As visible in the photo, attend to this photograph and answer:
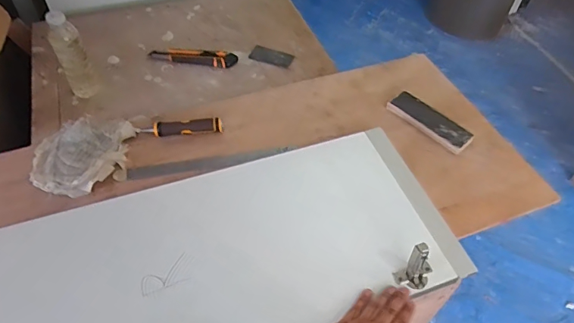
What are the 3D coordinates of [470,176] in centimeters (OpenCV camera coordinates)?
(34.6, 2.8, 82.3)

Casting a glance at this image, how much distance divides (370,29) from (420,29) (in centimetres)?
27.3

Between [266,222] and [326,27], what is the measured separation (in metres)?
1.98

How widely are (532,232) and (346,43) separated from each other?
1.32 metres

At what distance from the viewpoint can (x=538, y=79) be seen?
2.27m

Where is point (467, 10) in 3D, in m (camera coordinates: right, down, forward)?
(0.985, -0.824, 2.381)

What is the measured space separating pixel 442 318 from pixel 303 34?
101.4 cm

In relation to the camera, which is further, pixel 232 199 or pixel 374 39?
pixel 374 39

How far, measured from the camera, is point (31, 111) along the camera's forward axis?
0.92m

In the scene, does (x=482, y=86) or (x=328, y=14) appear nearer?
(x=482, y=86)

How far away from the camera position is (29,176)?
0.80m

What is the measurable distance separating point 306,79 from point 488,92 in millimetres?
1522

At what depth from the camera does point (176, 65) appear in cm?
101.5

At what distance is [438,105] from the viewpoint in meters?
0.94

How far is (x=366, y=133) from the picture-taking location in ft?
2.78

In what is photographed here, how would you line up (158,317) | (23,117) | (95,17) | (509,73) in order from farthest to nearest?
(509,73) > (95,17) > (23,117) > (158,317)

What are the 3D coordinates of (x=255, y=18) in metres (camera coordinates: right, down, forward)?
(-0.081, -0.366, 1.120)

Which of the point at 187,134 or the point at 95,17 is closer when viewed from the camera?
the point at 187,134

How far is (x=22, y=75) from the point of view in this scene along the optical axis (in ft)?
3.19

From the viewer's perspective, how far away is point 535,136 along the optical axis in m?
1.98

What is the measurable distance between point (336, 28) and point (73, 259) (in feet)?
6.84

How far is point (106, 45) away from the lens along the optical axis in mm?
1049

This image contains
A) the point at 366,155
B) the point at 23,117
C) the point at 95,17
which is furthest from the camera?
the point at 95,17
